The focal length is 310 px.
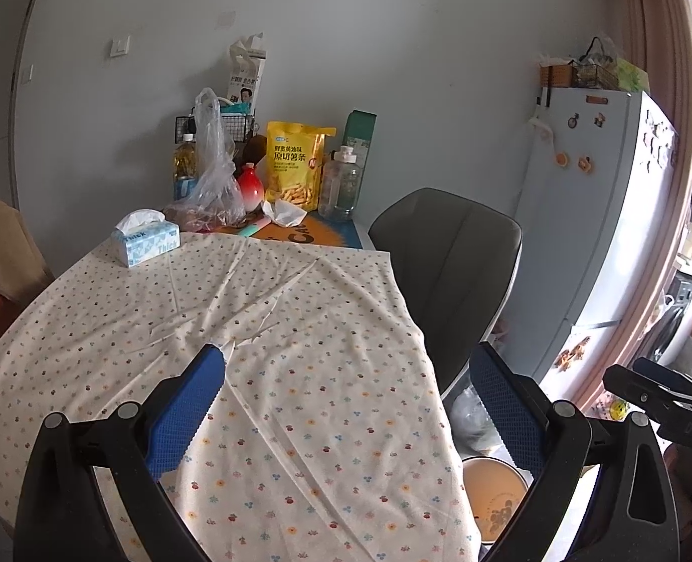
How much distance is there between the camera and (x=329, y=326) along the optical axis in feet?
1.556

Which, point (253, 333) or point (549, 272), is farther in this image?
point (549, 272)

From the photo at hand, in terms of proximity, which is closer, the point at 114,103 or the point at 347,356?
the point at 347,356

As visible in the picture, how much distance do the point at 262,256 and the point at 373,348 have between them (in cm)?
33.1

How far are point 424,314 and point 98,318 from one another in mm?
821

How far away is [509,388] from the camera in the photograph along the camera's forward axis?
82 millimetres

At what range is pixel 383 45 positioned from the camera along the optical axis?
34.38 inches

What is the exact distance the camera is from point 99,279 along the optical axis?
1.467ft

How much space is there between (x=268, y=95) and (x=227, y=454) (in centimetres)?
108.4

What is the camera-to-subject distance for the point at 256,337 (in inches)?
16.54

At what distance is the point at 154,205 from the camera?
42.32 inches

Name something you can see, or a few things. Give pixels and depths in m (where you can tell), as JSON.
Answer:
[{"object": "clear plastic bag", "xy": [212, 179]}, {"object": "blue tissue box", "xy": [144, 242], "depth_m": 0.517}, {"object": "trash bin", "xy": [496, 496], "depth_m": 0.586}, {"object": "yellow snack bag", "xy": [295, 164], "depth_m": 0.866}]

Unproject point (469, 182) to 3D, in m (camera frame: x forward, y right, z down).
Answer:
(1.143, 0.504, -0.397)

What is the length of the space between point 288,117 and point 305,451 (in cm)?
104.7

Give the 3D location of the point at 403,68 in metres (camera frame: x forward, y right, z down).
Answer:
(0.922, 0.215, -0.774)

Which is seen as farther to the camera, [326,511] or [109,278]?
[109,278]

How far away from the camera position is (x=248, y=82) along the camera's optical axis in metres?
0.828

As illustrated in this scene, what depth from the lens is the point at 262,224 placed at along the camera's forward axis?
791 millimetres
